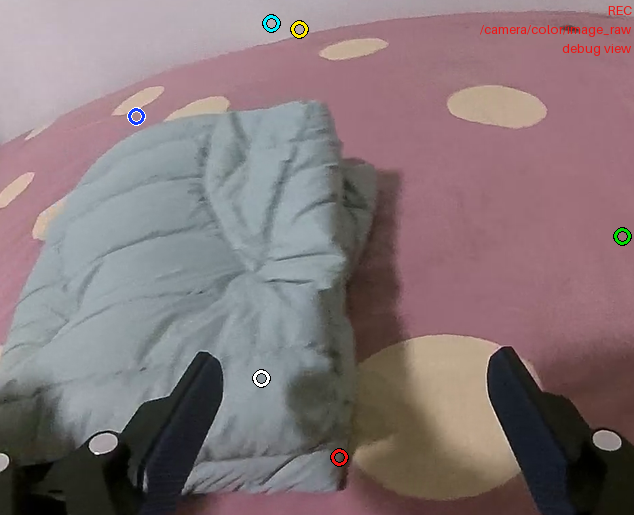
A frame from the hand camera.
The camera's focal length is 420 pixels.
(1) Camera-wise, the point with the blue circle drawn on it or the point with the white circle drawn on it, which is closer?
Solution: the point with the white circle drawn on it
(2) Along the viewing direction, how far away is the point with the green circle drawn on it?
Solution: 0.235m
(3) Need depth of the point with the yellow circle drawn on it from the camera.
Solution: 0.699m
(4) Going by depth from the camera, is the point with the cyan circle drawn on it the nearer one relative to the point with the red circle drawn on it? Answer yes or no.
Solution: no
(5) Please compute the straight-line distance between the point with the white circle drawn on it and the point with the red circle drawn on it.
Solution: 0.058m
